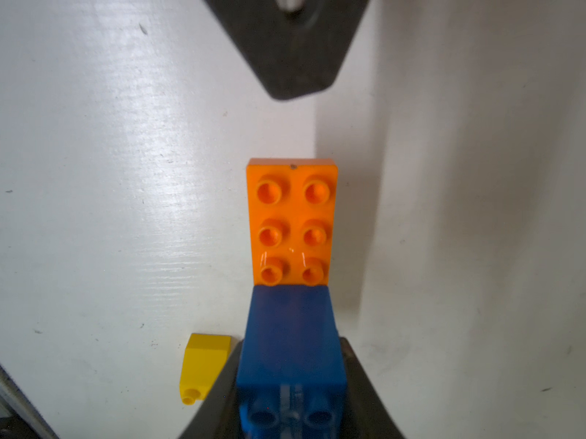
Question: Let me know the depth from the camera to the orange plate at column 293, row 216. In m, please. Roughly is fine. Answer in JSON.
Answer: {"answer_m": 0.09}

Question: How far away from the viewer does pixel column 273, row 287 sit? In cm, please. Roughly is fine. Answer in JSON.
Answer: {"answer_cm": 10}

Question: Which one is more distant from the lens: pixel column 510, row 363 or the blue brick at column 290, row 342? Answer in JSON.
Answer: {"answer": "pixel column 510, row 363"}

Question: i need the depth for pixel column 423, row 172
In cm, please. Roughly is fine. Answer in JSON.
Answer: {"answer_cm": 15}

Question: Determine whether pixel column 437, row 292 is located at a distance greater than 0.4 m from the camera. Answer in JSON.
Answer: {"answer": false}

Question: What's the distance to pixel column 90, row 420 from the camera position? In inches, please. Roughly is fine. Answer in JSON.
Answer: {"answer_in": 9}

